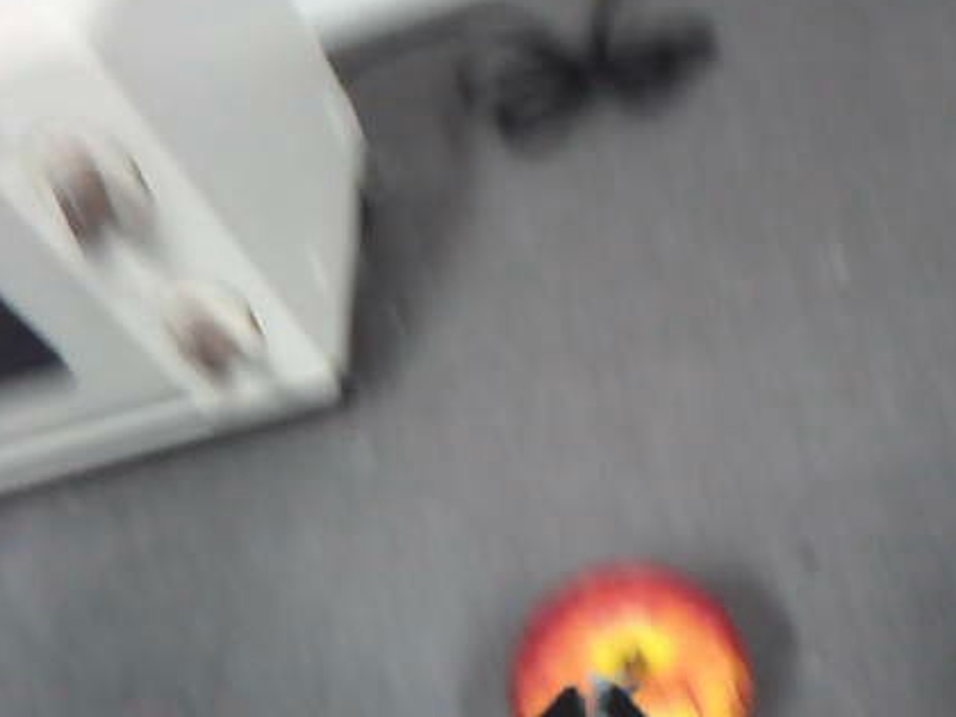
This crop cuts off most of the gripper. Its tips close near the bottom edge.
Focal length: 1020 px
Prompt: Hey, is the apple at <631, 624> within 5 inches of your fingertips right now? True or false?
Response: false

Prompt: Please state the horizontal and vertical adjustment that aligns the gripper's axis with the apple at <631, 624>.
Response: 0.4 inches right / 2.5 inches down

